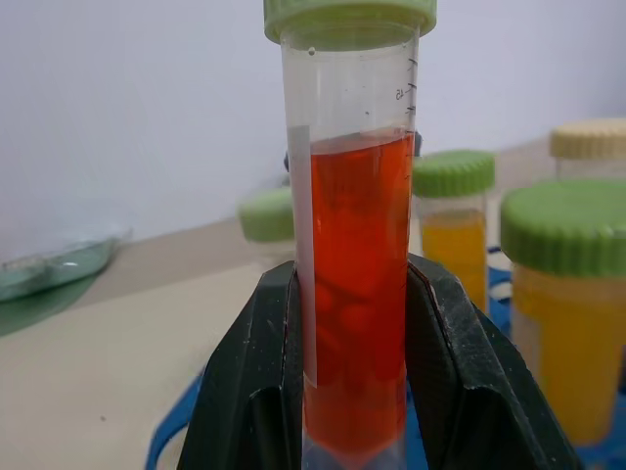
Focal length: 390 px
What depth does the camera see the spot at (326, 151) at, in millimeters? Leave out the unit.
73
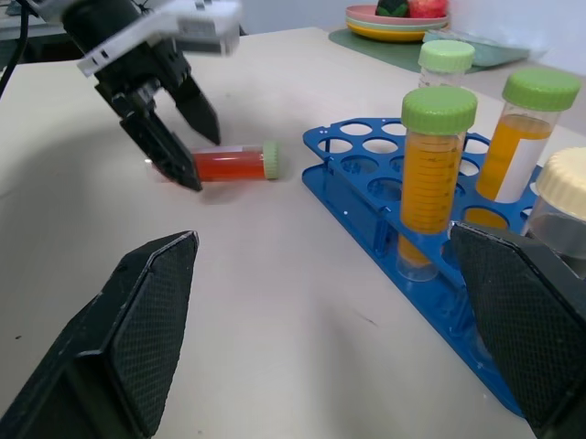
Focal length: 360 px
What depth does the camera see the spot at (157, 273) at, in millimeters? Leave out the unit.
74
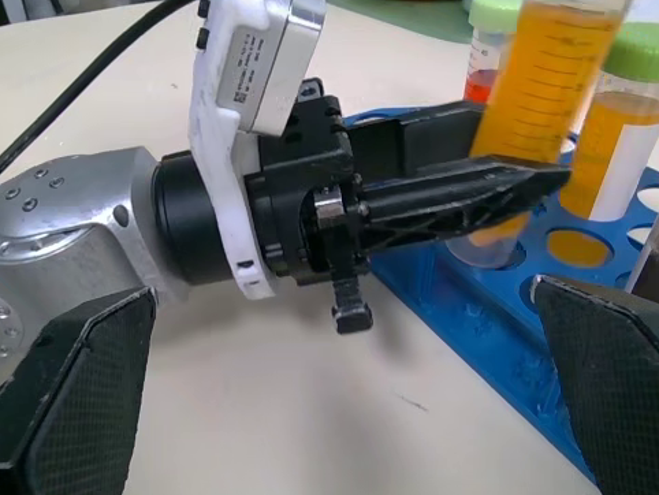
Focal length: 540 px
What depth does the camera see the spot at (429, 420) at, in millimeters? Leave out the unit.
208
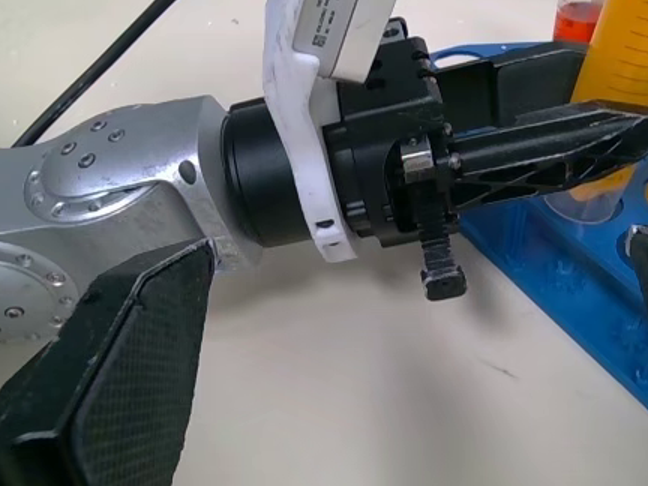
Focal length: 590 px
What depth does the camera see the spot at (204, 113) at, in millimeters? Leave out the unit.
182
